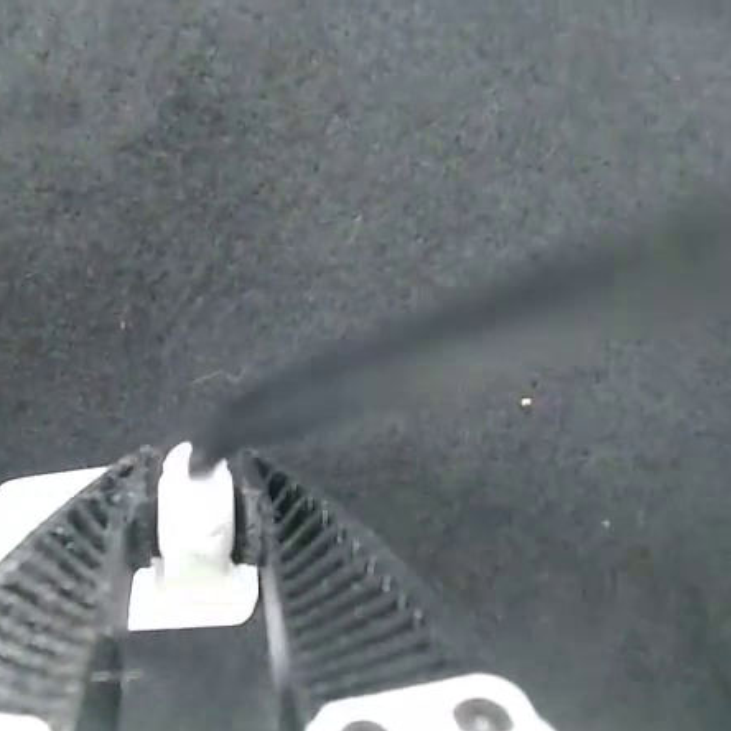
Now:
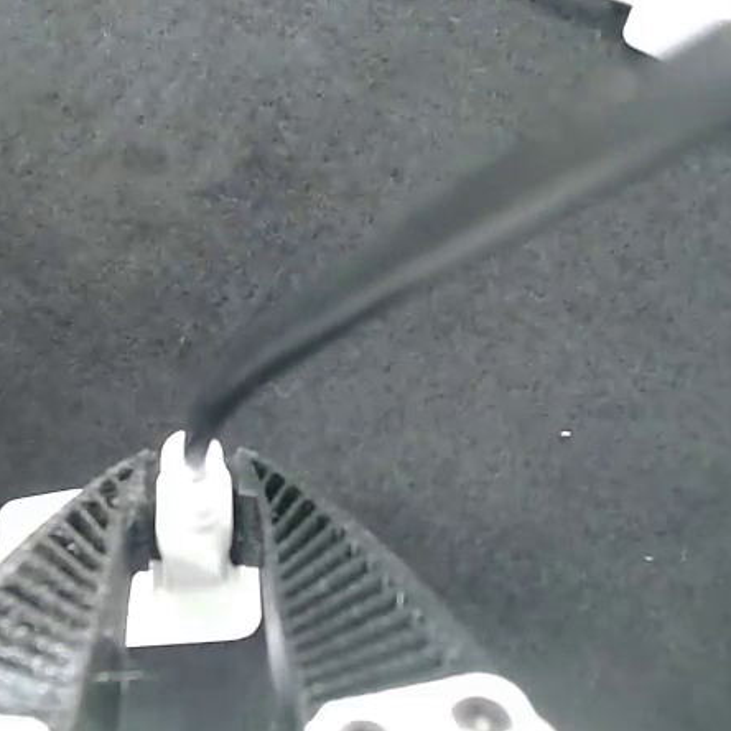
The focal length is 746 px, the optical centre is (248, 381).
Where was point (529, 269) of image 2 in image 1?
[491, 219]
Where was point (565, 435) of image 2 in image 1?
[526, 403]
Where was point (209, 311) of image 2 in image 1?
[148, 291]
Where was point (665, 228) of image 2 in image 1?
[643, 159]
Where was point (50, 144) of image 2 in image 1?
out of view
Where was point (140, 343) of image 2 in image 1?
[78, 331]
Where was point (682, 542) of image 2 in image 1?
[642, 505]
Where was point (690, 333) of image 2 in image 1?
[663, 283]
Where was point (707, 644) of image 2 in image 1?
[661, 602]
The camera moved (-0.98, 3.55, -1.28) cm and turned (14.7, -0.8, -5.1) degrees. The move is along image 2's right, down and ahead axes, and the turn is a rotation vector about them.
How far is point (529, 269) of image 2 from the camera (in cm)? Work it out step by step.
In image 1: (491, 219)
Lens distortion: small
With the camera's turn undone = (491, 219) rotated by (-14.7, 0.8, 5.1) degrees = (503, 435)
Disparity in y = 435 − 269 = 166 px
Pixels from centre = 435 − 381 = 54 px
Depth = (focal length × move down − pixels from centre × move ahead) ÷ disparity = (746 × 3.55 − 54 × (-1.28)) ÷ 166 = (2648.3 − (-69.12)) ÷ 166 = 2717.42 ÷ 166 = 16.4 cm
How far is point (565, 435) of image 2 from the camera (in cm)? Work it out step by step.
In image 1: (526, 403)
Lens distortion: small
With the camera's turn undone = (526, 403) rotated by (-14.7, 0.8, 5.1) degrees = (539, 628)
Disparity in y = 628 − 435 = 193 px
Pixels from centre = 628 − 381 = 247 px
Depth = (focal length × move down − pixels from centre × move ahead) ÷ disparity = (746 × 3.55 − 247 × (-1.28)) ÷ 193 = (2648.3 − (-316.16)) ÷ 193 = 2964.46 ÷ 193 = 15.4 cm
